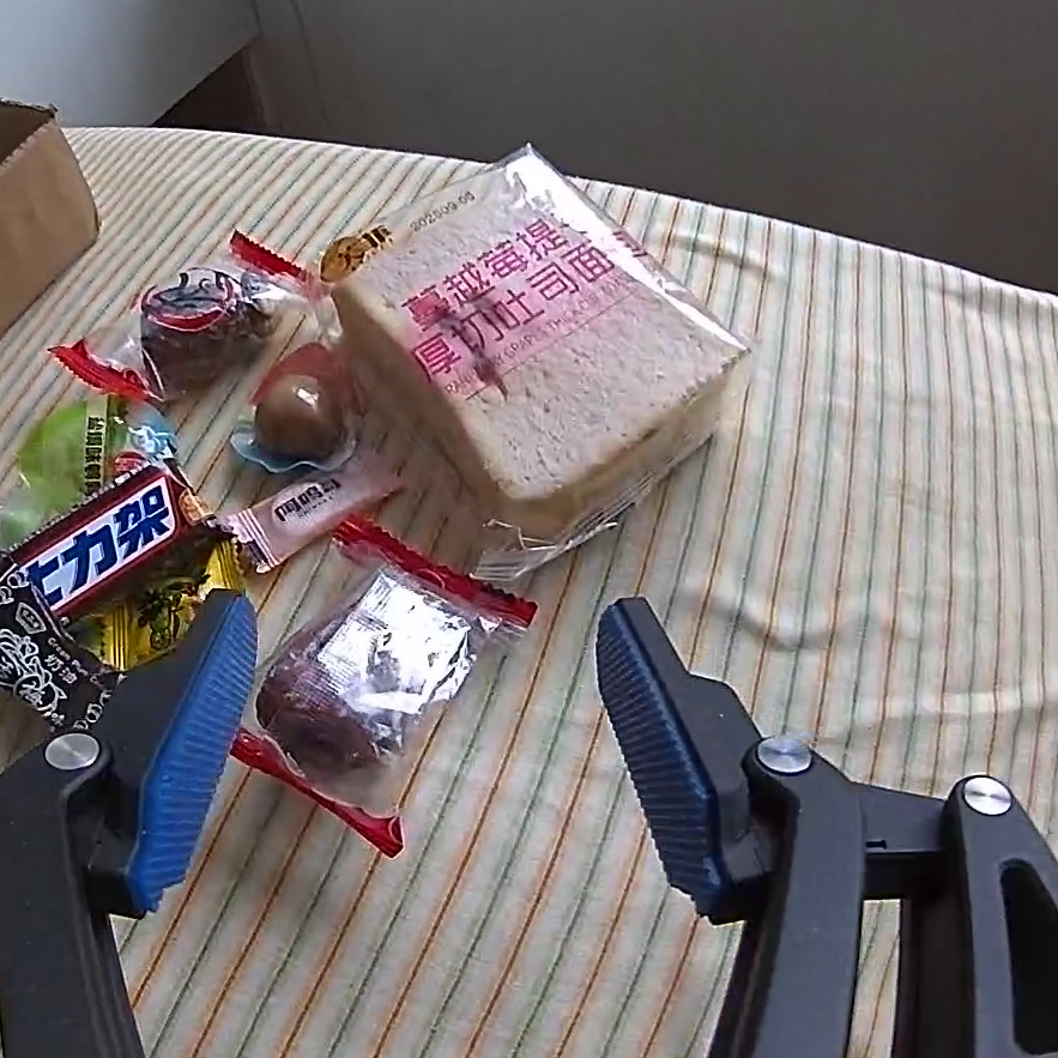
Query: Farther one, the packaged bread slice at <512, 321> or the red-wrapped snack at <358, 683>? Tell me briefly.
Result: The packaged bread slice is farther.
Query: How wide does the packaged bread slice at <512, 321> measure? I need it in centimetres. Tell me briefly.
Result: Maybe 8.0 centimeters.
